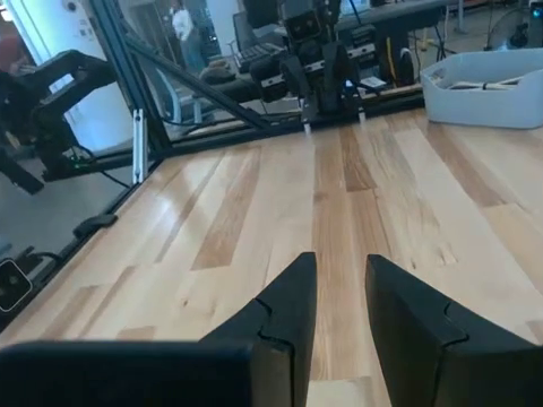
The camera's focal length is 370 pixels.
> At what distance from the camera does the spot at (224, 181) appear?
0.601 metres
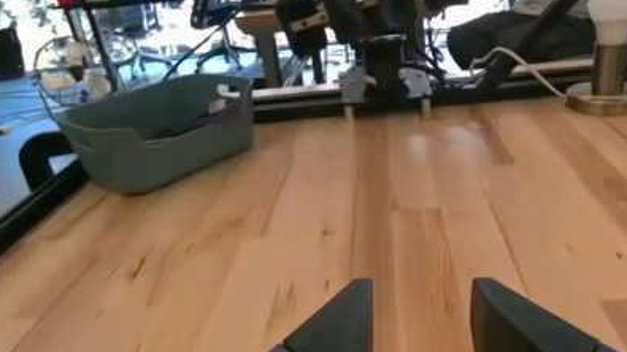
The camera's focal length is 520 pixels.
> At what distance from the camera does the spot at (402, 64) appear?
0.721 metres
